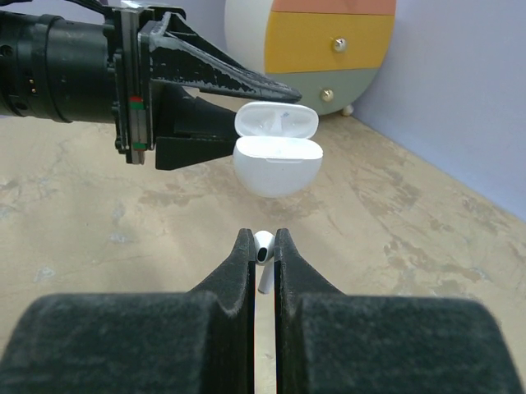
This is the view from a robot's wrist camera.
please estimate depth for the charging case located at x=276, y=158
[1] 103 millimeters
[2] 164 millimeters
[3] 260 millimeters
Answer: 2
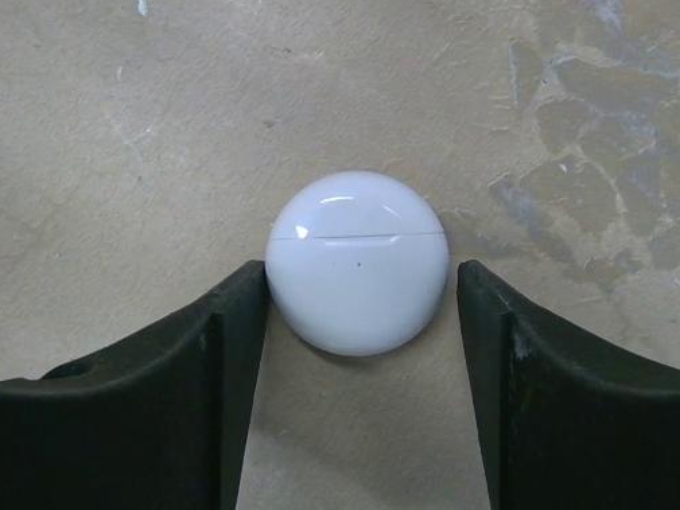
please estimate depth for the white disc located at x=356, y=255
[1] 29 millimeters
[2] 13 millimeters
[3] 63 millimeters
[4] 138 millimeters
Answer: 4
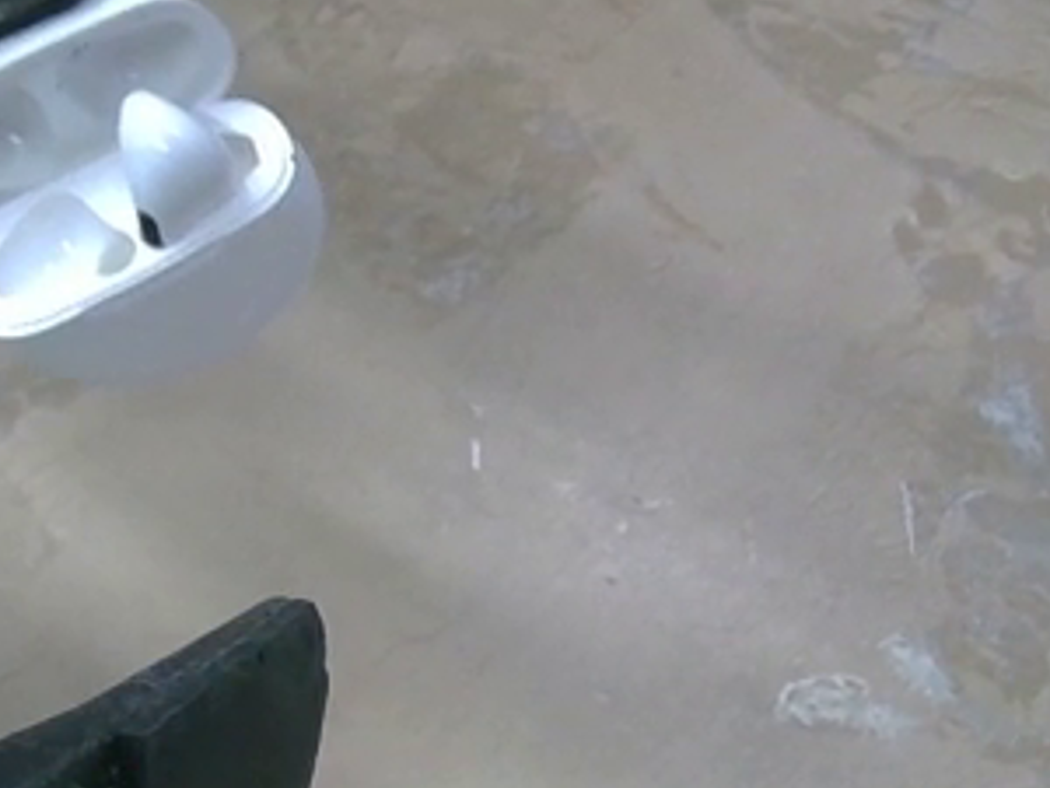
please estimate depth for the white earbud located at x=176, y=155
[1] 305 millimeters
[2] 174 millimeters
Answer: 2
